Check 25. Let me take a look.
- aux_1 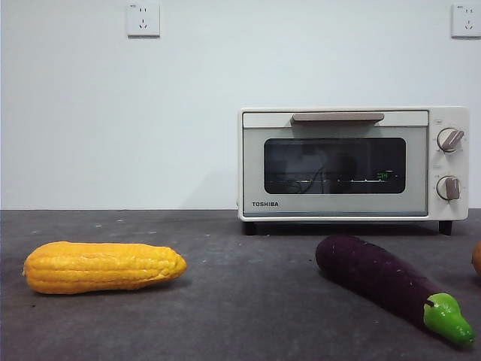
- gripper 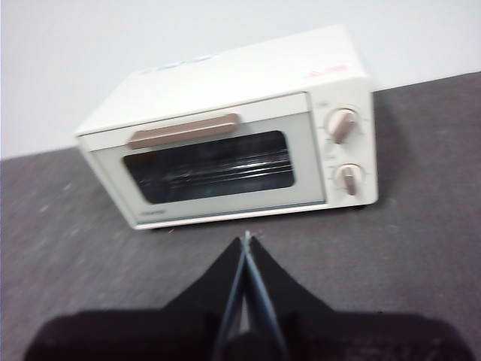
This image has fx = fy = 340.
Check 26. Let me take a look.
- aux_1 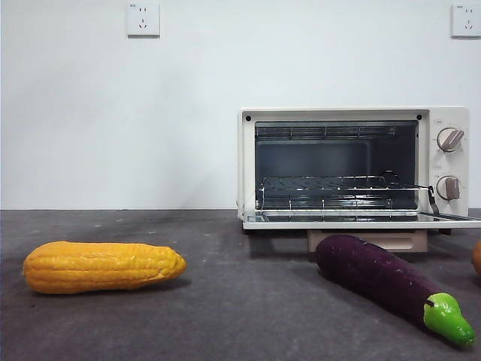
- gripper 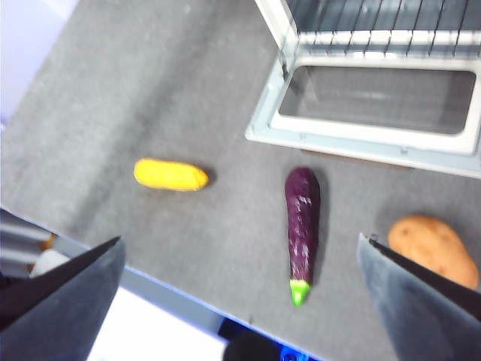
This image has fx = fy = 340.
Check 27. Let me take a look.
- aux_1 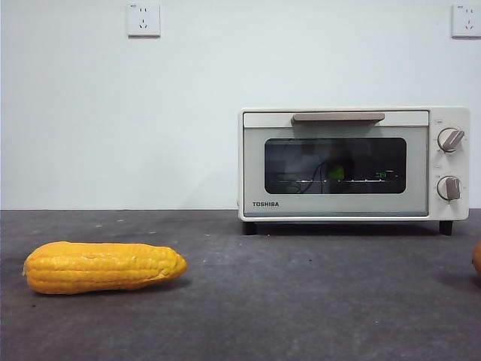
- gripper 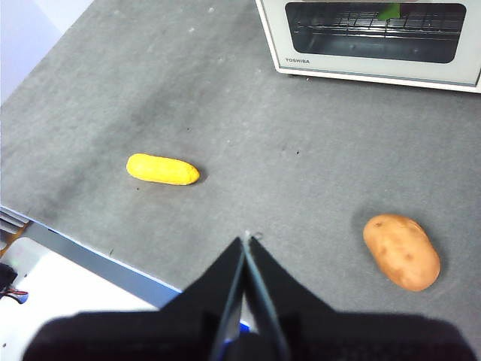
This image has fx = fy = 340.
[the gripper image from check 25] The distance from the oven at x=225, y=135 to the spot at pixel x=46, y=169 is 63.2 cm.
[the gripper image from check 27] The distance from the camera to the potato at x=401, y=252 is 35.9 cm.
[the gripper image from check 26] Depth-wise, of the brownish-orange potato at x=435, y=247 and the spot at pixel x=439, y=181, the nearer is the brownish-orange potato at x=435, y=247.
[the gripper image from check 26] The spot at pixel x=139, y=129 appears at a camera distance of 63.2 cm.
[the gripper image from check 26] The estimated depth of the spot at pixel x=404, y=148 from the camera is 38.2 cm.
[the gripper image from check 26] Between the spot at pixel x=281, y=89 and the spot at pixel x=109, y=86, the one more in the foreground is the spot at pixel x=281, y=89.
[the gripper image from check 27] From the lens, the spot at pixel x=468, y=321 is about 36.0 cm away.
